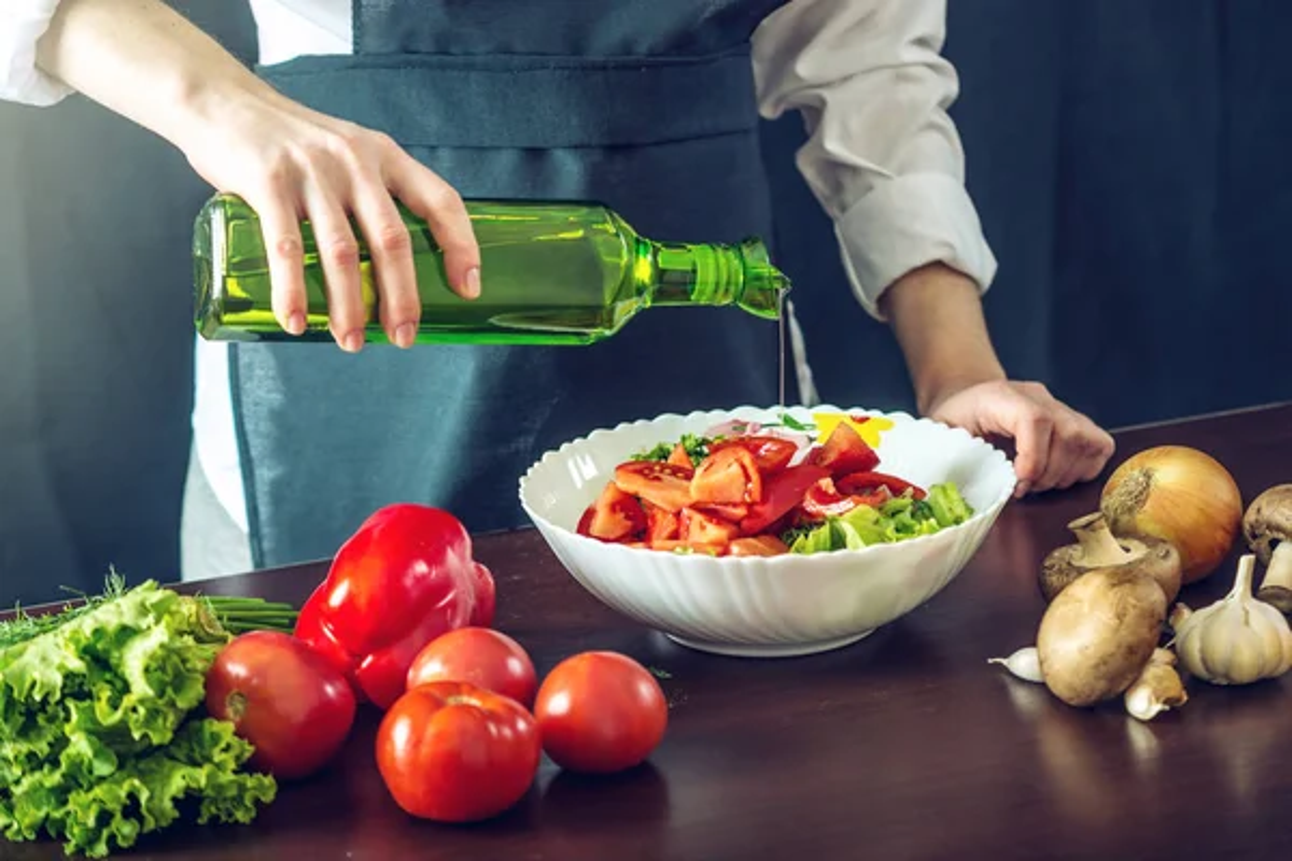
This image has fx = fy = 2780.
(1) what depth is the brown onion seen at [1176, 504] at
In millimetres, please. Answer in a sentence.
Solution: Looking through the camera, the brown onion seen at [1176, 504] is about 1313 mm away.
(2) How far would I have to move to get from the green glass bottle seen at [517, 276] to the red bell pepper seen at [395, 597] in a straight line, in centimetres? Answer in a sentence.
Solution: The direct distance between the green glass bottle seen at [517, 276] and the red bell pepper seen at [395, 597] works out to 15.8 cm.
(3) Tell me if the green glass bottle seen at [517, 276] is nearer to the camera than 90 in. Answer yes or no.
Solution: yes
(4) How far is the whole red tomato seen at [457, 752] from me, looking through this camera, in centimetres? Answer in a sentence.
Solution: From where the picture was taken, the whole red tomato seen at [457, 752] is about 107.9 cm away.
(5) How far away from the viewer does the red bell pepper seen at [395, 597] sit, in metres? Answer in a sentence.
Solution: The range from the camera to the red bell pepper seen at [395, 597] is 1.202 m.
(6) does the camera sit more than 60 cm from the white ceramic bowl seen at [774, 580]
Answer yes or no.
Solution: yes
